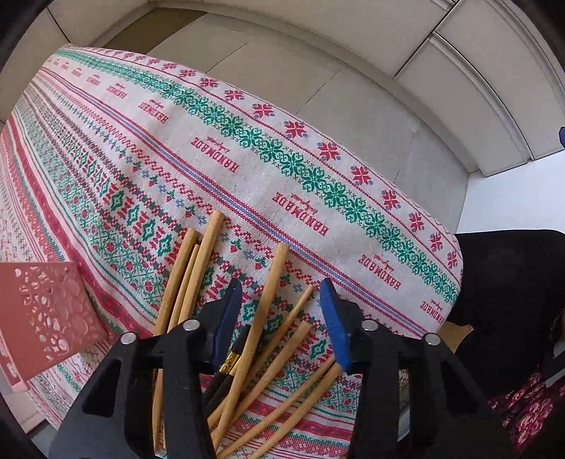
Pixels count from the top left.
### Tell me how far into the scene point x=350, y=304 sits, measured from the camera. Give it in m. Reply in plain English.
It's 0.092 metres away.

### Tell me how far into the scene point x=308, y=68 sits, measured from the camera. Give it in m. Reply in plain English.
About 0.500 metres from the camera.

### distance camera point x=154, y=167
Give it in m. Reply in plain English.
Estimated at 0.129 metres.

### I'm trying to figure out how much farther back point x=388, y=244 is than point x=218, y=312. Any idea in m? Reply in plain English.
The gap is 0.058 metres.

### What distance is point x=297, y=323 from the camera at in m? Reply in plain English.
Its depth is about 0.133 metres.

